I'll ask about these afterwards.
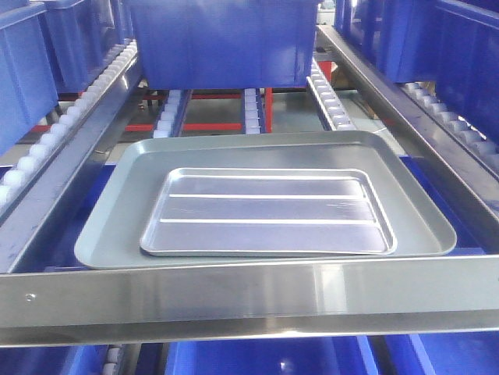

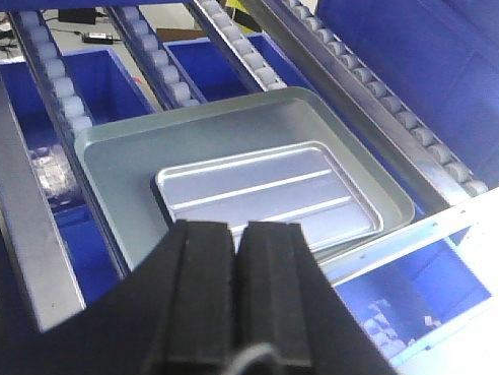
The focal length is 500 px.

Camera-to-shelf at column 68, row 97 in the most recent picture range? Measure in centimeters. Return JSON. {"result_cm": 58.5}
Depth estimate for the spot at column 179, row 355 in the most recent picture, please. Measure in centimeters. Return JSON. {"result_cm": 7.6}
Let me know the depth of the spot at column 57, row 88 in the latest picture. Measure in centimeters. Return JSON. {"result_cm": 58.9}
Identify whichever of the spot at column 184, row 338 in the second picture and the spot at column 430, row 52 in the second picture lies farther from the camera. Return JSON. {"result": "spot at column 430, row 52 in the second picture"}
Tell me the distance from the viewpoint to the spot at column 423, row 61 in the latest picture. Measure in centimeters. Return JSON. {"result_cm": 72.8}
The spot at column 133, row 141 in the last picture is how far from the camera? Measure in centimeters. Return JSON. {"result_cm": 54.2}
